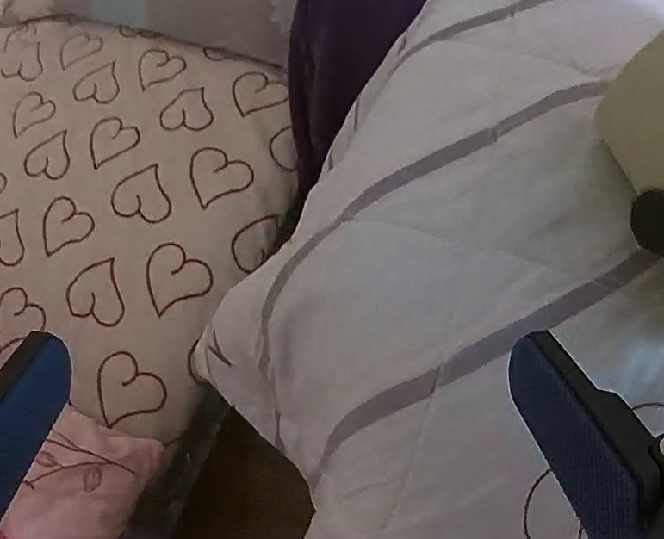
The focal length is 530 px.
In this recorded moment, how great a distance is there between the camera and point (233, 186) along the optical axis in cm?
68.6

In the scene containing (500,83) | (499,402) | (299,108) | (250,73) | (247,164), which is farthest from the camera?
(250,73)

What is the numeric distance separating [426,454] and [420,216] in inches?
3.05

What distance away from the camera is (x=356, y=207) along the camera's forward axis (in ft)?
0.617

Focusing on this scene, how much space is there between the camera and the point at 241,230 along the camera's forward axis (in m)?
0.662

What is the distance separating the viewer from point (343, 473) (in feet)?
0.525

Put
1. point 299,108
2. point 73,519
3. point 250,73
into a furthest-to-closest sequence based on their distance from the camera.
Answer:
point 250,73, point 299,108, point 73,519

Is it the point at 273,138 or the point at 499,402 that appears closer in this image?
the point at 499,402

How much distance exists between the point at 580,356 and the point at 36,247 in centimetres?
69.9

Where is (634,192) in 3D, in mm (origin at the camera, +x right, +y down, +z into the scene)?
(113, -24, 174)

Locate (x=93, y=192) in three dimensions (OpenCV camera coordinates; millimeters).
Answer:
(-335, -101, 687)

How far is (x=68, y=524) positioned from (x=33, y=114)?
2.144ft

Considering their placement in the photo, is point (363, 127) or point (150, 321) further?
point (150, 321)

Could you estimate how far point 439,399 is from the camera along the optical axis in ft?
0.492

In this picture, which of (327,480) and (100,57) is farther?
(100,57)

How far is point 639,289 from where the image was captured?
0.521 ft

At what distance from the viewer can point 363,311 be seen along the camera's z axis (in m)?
0.170

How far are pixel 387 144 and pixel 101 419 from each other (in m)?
0.524

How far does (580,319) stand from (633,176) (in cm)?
5.2

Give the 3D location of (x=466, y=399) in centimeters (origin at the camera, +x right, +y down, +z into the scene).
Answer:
(3.9, 3.9, 14.8)

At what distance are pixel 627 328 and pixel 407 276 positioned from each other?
0.076 m

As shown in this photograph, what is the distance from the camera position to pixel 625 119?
0.494 ft

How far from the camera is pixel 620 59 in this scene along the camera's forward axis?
0.663ft
